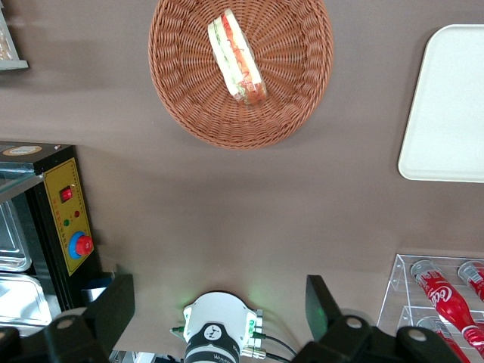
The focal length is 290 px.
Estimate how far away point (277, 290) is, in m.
0.72
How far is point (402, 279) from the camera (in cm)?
66.8
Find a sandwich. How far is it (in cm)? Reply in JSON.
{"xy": [236, 57], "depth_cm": 42.2}
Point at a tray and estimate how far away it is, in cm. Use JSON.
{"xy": [450, 106], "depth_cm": 51.1}
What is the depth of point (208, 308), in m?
0.68
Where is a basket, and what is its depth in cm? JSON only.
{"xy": [190, 91], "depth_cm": 52.9}
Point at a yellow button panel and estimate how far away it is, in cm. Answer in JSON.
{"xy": [64, 212], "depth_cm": 57.2}
